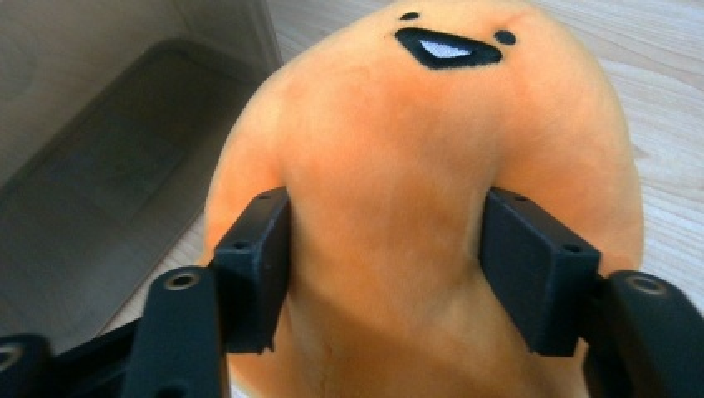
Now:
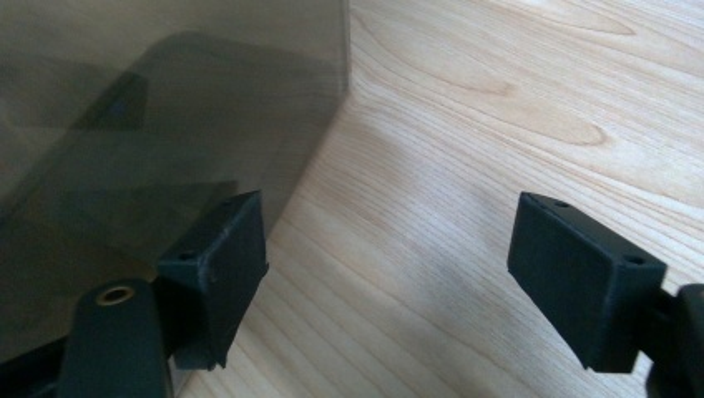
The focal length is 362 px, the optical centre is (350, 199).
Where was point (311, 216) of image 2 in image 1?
hidden
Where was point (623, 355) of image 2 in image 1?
on the gripper
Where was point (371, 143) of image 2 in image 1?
hidden
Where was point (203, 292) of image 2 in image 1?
on the gripper
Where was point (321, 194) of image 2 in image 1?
hidden
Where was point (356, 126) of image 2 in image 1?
hidden
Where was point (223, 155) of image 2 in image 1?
hidden
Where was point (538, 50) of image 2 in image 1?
hidden
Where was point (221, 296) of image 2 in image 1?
on the gripper
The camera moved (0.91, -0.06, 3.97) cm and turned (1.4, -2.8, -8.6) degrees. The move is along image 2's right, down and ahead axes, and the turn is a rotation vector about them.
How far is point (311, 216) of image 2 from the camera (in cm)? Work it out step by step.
Match in image 1: hidden, so can't triangulate
Estimated depth ≈ 14.0 cm
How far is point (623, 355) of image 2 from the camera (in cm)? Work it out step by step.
Match in image 1: it moves with the camera, so can't triangulate
Estimated depth ≈ 6.9 cm
